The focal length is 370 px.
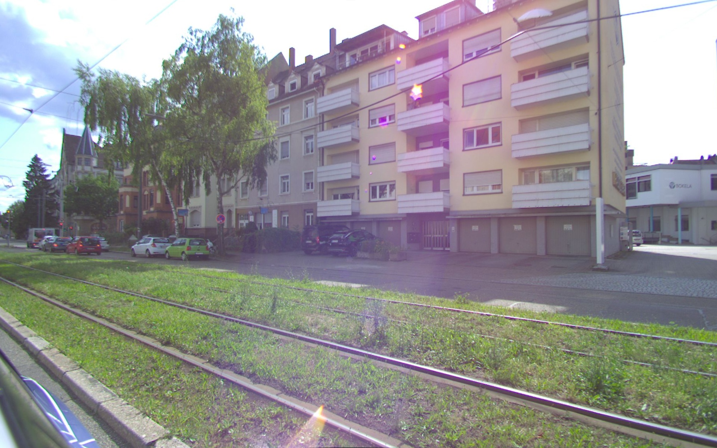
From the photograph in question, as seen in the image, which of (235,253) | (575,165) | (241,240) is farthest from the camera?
(241,240)

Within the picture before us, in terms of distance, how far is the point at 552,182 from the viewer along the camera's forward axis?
774 inches

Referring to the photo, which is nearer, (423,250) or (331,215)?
(423,250)

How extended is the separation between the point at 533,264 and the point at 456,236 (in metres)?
7.48

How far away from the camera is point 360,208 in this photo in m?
29.3

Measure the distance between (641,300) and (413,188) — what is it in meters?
19.5

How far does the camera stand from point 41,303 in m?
7.71

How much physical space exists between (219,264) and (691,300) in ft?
68.2

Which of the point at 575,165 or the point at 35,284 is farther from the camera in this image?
the point at 575,165

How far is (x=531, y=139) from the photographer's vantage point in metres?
20.3

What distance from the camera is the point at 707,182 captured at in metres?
50.1

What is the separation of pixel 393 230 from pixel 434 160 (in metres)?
6.09

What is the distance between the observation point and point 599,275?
43.5 ft

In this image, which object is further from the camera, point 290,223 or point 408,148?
point 290,223

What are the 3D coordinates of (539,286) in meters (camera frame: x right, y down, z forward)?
(5.66, 1.88, 11.31)

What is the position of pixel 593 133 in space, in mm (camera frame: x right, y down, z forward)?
(12538, -4545, 19449)

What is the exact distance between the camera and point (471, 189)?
23883 mm

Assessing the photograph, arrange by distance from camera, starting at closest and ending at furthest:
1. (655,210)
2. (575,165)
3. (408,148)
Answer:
(575,165) < (408,148) < (655,210)

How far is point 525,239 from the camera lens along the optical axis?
71.3 ft

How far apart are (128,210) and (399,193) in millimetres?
46696

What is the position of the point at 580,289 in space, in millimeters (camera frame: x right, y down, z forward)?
(6462, 1852, 10566)

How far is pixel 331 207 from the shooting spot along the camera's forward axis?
29.9 meters

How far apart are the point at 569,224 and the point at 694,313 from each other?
14310mm
